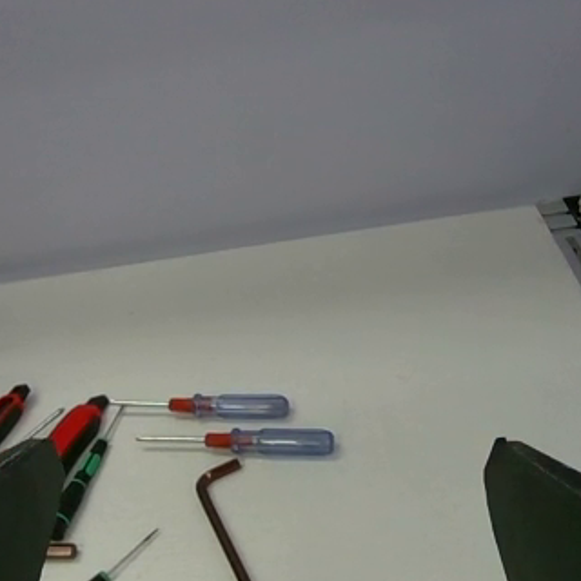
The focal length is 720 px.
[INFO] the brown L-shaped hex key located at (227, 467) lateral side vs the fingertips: left
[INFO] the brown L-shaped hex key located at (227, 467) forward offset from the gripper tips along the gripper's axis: 8.5 in
